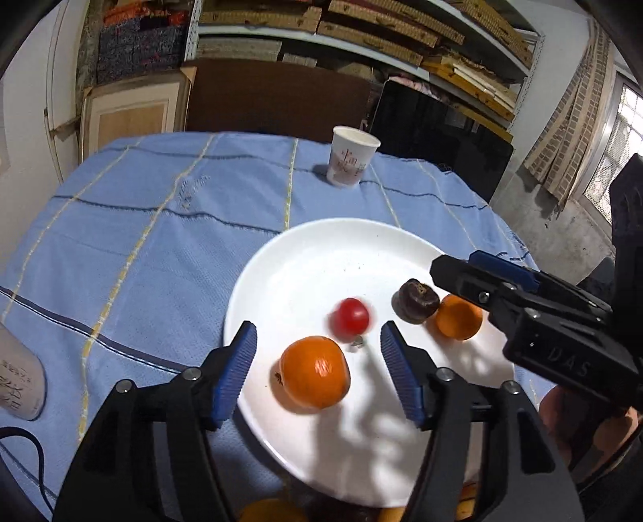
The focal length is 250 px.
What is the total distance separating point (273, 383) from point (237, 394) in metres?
0.06

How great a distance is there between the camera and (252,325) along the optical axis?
0.374 ft

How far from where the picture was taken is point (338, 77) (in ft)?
2.93

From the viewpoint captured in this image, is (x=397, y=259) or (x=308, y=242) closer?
(x=308, y=242)

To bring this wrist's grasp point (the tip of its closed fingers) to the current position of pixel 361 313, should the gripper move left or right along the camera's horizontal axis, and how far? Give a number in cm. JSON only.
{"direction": "right", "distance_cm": 3.2}

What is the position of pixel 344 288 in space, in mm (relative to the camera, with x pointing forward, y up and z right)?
(221, -21, 24)

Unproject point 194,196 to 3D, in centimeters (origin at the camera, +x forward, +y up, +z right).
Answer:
(26.8, 8.4, -15.1)

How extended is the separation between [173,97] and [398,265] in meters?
1.15

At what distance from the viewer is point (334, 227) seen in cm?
23.7

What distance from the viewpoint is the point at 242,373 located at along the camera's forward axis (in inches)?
3.73

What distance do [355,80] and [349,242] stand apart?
1.07 m

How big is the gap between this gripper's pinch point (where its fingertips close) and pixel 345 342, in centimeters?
6.5

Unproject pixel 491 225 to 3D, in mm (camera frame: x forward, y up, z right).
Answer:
(421, 84, 363)

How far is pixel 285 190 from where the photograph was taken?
32.3 centimetres

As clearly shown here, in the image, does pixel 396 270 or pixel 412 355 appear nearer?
pixel 412 355

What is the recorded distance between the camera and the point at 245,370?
101mm

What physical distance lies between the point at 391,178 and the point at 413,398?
439 mm

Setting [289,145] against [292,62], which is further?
[292,62]

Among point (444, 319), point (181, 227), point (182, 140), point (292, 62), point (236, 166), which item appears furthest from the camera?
point (292, 62)

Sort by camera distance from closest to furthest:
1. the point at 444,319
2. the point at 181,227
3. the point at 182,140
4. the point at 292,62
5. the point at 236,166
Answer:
the point at 444,319, the point at 181,227, the point at 236,166, the point at 182,140, the point at 292,62

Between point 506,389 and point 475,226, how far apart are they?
17.45 inches

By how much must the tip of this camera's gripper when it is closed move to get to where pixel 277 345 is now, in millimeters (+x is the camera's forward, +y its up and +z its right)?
(31, -21, -27)

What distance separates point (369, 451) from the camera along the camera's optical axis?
5.04 inches

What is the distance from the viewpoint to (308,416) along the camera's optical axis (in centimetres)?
13.7

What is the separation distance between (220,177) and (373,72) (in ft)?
3.75

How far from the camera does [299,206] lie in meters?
0.31

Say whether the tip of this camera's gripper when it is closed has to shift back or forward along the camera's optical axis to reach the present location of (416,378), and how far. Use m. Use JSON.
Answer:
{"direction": "back", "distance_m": 0.055}
